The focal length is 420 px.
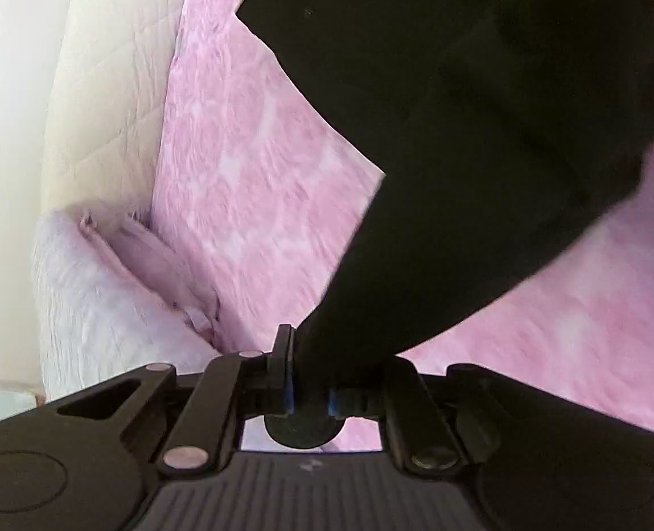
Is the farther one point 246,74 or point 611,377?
point 246,74

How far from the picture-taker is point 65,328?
590mm

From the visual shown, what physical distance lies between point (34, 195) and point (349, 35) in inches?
32.89

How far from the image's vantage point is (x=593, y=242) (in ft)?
0.831

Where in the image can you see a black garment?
(478, 110)

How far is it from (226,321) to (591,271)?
1.859 ft

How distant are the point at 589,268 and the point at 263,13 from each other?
1.655ft

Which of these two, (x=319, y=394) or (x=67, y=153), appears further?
(x=67, y=153)

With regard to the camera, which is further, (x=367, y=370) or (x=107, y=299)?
(x=107, y=299)

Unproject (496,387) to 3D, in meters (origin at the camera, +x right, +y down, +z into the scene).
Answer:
(0.036, 0.026, 0.084)

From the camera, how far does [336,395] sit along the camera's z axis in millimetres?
104

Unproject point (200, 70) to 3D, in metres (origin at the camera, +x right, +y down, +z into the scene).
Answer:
(-0.233, -0.356, 0.703)

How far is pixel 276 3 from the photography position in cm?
48.1

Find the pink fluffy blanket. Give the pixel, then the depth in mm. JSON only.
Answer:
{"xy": [262, 144], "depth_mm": 573}

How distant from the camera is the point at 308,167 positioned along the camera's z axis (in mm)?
499

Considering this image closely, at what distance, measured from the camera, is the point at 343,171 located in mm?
454

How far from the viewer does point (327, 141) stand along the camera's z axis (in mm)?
470

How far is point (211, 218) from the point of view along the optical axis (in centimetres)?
71.0

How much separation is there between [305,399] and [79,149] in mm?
866
